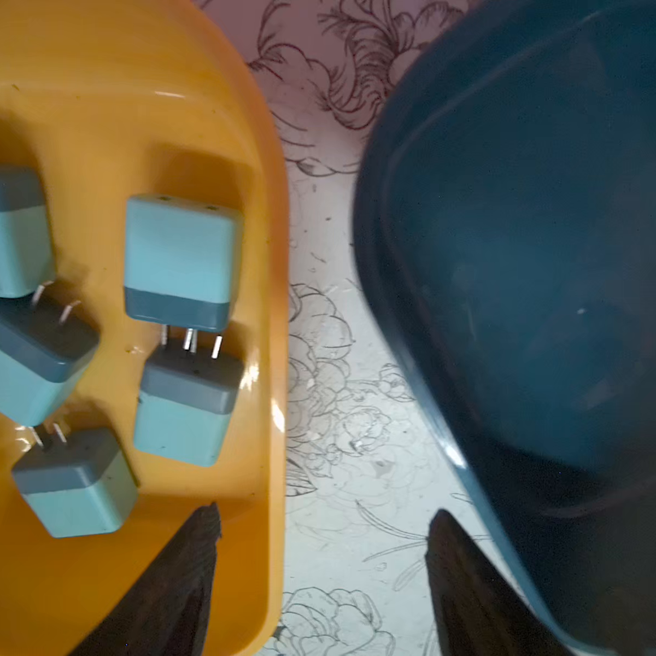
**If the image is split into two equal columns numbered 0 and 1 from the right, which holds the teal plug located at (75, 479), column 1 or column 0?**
column 1

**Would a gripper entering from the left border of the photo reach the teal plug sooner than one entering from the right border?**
yes

